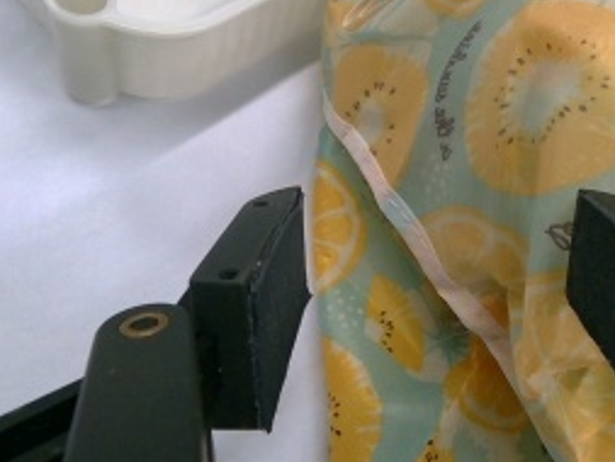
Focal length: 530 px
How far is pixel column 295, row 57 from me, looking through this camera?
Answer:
20.4 cm
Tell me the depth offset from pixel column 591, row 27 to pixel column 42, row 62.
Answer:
7.3 cm
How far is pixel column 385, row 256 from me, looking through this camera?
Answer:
16.1 cm
